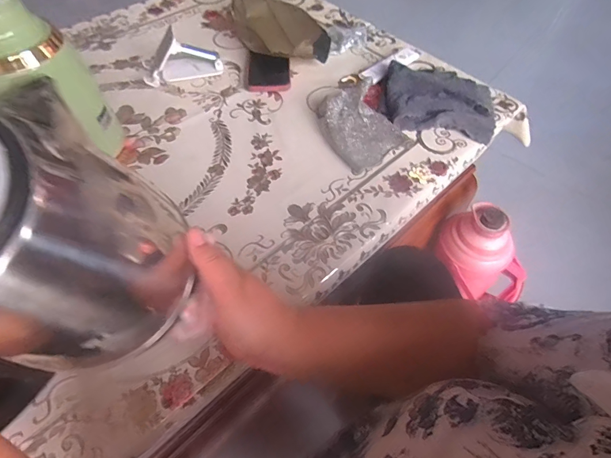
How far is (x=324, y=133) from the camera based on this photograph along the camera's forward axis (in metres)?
0.610

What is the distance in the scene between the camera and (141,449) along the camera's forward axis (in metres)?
0.371

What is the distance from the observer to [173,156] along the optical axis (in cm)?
58.8

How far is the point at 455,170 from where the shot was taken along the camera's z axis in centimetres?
58.8

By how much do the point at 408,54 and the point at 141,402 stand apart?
0.726 m

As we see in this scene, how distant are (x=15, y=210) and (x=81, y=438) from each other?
1.017 ft

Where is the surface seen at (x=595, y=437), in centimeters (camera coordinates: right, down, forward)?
(15.2, 10.9, 18.6)

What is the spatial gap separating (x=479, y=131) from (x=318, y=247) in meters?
0.358

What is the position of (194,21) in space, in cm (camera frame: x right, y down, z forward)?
(-23.9, -45.2, 82.0)

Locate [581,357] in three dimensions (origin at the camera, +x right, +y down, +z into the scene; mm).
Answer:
(181, 84, 233)

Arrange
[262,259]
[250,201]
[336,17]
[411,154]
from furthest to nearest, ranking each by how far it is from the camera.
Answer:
[336,17] → [411,154] → [250,201] → [262,259]

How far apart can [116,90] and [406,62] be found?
0.541 metres

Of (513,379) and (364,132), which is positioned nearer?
(513,379)

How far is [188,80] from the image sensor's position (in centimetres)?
69.4

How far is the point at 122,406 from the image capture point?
0.386 metres

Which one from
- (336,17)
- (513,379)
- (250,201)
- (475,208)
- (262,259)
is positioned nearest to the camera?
(513,379)

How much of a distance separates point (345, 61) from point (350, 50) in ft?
0.104

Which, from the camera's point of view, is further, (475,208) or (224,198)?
(475,208)

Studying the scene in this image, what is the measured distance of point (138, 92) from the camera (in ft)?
2.218

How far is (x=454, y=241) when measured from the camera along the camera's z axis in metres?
0.736

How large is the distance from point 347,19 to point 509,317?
29.85 inches

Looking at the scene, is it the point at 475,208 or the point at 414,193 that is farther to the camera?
the point at 475,208

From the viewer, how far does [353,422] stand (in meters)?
0.388
